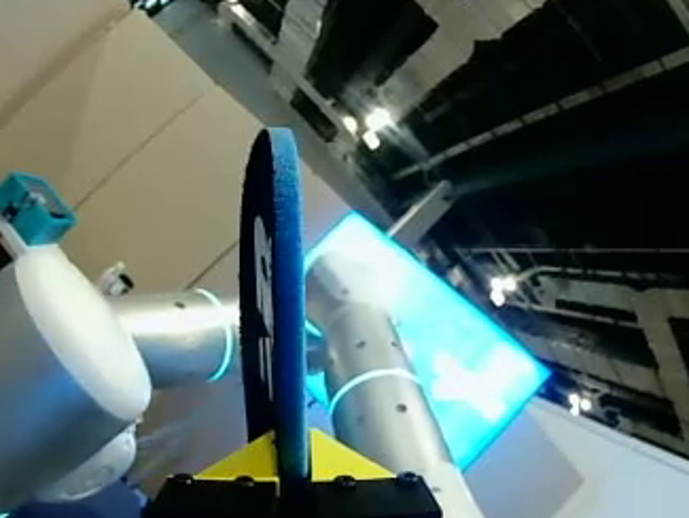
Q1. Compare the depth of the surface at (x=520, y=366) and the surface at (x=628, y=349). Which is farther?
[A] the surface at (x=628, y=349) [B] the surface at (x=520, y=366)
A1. A

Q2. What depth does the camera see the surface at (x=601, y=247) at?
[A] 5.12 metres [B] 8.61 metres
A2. A

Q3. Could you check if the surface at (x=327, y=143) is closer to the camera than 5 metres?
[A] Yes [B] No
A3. B

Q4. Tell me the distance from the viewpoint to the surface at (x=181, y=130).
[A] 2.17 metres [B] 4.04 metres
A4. A

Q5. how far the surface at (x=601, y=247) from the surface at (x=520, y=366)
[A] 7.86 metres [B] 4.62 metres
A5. B

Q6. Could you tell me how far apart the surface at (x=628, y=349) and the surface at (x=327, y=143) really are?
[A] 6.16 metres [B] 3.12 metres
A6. A

